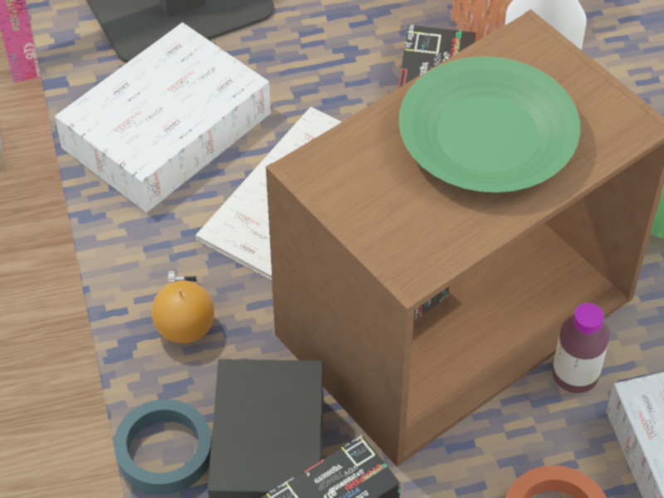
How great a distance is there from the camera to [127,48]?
1970 mm

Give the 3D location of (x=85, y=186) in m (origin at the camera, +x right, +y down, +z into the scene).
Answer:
(-0.298, -0.076, 1.845)

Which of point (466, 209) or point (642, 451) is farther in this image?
point (642, 451)

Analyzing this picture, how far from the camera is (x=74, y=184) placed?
184.6 cm

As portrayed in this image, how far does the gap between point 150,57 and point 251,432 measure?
56.3 cm

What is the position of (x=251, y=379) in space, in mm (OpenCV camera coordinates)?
(-84, 136, 1586)

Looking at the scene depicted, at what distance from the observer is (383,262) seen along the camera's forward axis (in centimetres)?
141.2

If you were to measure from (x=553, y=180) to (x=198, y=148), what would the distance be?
1.704 feet

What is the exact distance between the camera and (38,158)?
3009 millimetres

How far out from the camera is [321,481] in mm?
1395

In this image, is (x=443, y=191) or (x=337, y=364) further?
(x=337, y=364)

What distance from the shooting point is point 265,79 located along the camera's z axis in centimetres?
187.0

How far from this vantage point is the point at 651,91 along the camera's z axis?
76.22 inches

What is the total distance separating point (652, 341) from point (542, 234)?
18.3 centimetres

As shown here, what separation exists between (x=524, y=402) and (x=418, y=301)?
32.6 centimetres

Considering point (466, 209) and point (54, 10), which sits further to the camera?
point (54, 10)

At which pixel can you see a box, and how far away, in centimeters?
(163, 116), 183.3 centimeters

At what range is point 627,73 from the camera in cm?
195.5
